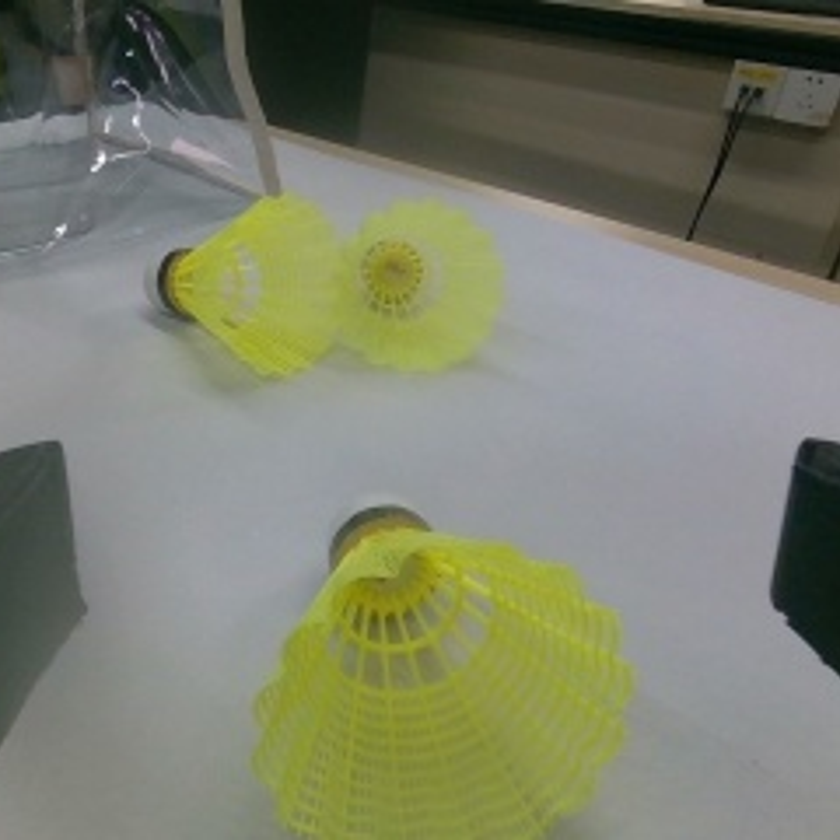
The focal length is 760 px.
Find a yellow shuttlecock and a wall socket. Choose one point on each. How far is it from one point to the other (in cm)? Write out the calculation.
Yellow shuttlecock: pixel (246, 285), depth ≈ 28.9 cm
Wall socket: pixel (796, 99), depth ≈ 120.9 cm
Offset across the image ≈ 87.8 cm
Depth offset = 120.9 - 28.9 = 92.0 cm
Straight-line distance = √(offset across the image² + depth offset²) = √(87.8² + 92.0²) = 127.2 cm
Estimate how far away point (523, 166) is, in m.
1.56
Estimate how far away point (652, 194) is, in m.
1.43
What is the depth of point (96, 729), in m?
0.15
